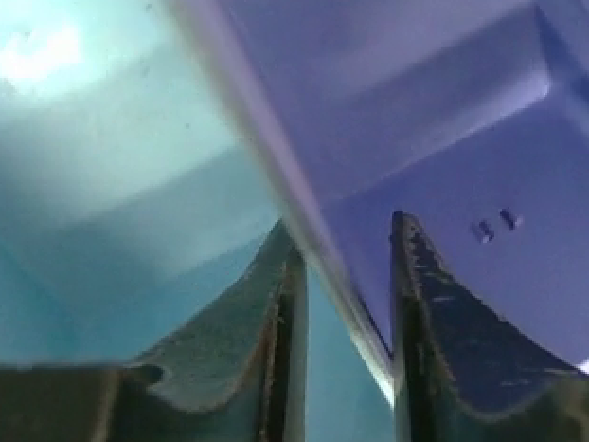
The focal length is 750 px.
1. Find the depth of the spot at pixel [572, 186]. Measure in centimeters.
Estimated at 16.5 centimeters.
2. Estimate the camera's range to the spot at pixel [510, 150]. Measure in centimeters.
Somewhere near 17.9 centimeters.
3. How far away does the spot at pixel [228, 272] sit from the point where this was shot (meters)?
It's roughly 0.201 meters from the lens.
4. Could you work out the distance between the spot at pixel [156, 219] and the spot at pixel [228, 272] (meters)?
Around 0.025 meters.
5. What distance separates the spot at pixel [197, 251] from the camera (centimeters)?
It's 20.1 centimeters away.
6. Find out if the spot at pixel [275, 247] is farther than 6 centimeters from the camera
Yes
